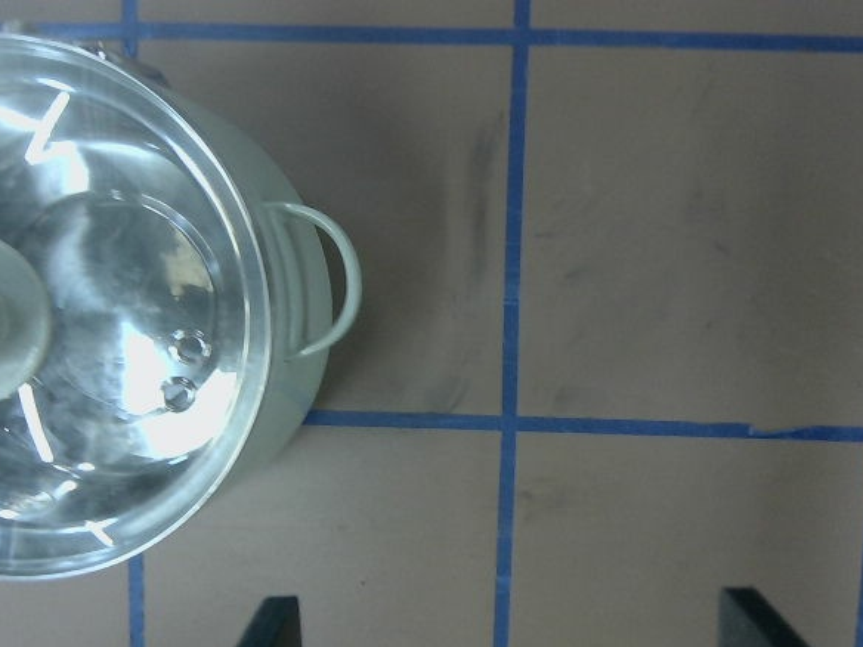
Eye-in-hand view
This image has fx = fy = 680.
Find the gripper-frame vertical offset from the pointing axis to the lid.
up 3 in
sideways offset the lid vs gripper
left 7 in
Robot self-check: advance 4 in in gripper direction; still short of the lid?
yes
